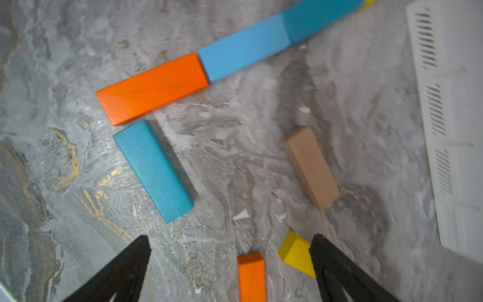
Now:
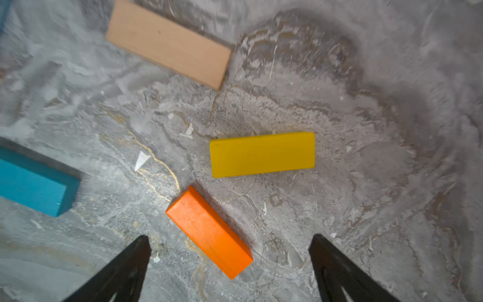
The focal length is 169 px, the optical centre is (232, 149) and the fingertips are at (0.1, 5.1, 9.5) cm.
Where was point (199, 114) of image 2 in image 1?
[294, 211]
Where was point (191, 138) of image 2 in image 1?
[280, 222]
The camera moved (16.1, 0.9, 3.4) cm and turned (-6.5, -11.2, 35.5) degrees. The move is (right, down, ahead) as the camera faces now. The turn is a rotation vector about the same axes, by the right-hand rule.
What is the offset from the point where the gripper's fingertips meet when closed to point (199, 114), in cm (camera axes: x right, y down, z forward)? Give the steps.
In image 1: (294, 211)
Lens distortion: small
Without the rotation = (294, 211) rotated by (6.5, 11.2, -35.5) degrees = (353, 135)
Parallax in x = 353 - 199 = 154 px
Pixels from centre = 353 - 232 = 121 px
Depth = (focal length × move right - pixels from centre × move ahead) / parallax = (169 × 16.1 - 121 × 3.4) / 154 = (2720.9 - 411.4) / 154 = 2309.5 / 154 = 15.0 cm
Right of the camera ≈ -2.9 cm
Down from the camera ≈ -2.9 cm
Offset = (right, down, depth) - fingertips = (-2.9, -2.9, 15.0) - (0.1, 5.1, 9.5) = (-3.0, -8.0, 5.5) cm
Between the fingers? no
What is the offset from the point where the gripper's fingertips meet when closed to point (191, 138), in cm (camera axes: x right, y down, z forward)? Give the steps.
In image 1: (280, 222)
Lens distortion: small
Without the rotation = (280, 222) rotated by (6.5, 11.2, -35.5) degrees = (345, 154)
Parallax in x = 345 - 191 = 154 px
Pixels from centre = 345 - 232 = 113 px
Depth = (focal length × move right - pixels from centre × move ahead) / parallax = (169 × 16.1 - 113 × 3.4) / 154 = (2720.9 - 384.2) / 154 = 2336.7 / 154 = 15.2 cm
Right of the camera = (x - centre x) × depth / focal length = (191 - 232) × 15.2 / 169 = -3.7 cm
Down from the camera = (y - centre y) × depth / focal length = (138 - 149) × 15.2 / 169 = -1.0 cm
Offset = (right, down, depth) - fingertips = (-3.7, -1.0, 15.2) - (0.1, 5.1, 9.5) = (-3.8, -6.1, 5.7) cm
Between the fingers? no
